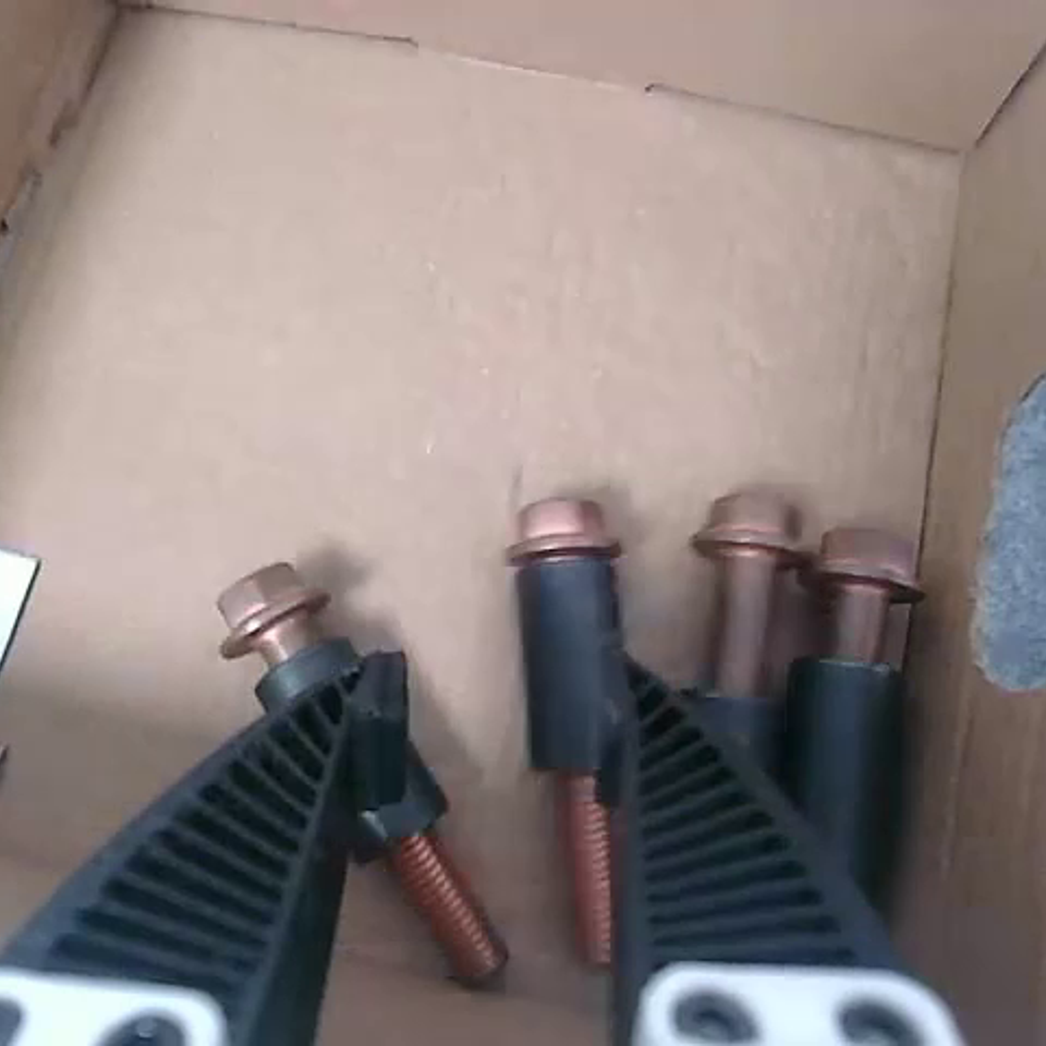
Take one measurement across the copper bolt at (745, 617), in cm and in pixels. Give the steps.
Physical size: about 3.4 cm
Edge pixels: (745, 493), (745, 696)
Size in pixels = 696 - 493 = 203 px
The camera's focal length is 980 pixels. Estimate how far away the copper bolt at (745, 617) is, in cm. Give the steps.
Distance = focal length * physical size / size in pixels = 980 * 3.4 / 203 = 16.4 cm
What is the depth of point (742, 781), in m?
0.104
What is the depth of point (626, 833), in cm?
9.7
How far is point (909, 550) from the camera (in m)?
0.165
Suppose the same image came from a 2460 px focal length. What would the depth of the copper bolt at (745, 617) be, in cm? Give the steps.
Distance = focal length * physical size / size in pixels = 2460 * 3.4 / 203 = 41.2 cm
